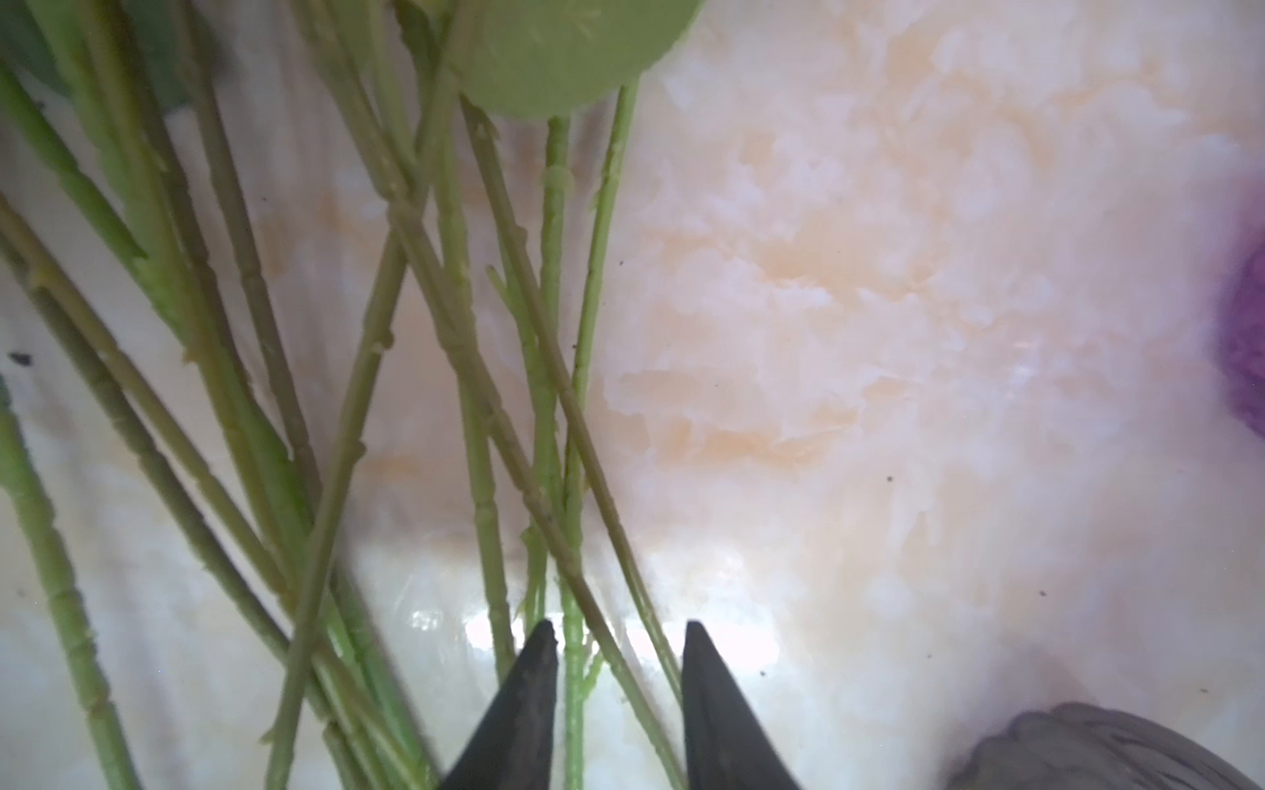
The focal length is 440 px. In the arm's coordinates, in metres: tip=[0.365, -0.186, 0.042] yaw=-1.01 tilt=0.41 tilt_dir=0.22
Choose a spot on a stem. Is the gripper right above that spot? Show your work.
Stem: at (94, 692)
Going straight down, the gripper lands at: (594, 573)
Offset right in the picture ≈ -0.121 m
Offset up in the picture ≈ -0.017 m
Picture right, in the arm's axes = (cos(yaw), sin(yaw)) = (cos(-1.01), sin(-1.01)) = (0.532, -0.847)
Picture up, in the arm's axes = (-sin(yaw), cos(yaw)) = (0.847, 0.532)
Move = offset right · picture right + offset up · picture up = -0.121 · (0.532, -0.847) + (-0.017) · (0.847, 0.532) = (-0.079, 0.093) m
New position = tip + move = (0.365, -0.186) + (-0.079, 0.093) = (0.286, -0.093) m
Distance to move = √((-0.079)² + 0.093²) = 0.122 m
Lined up (within 0.02 m)? 0.122 ≥ 0.02, so no
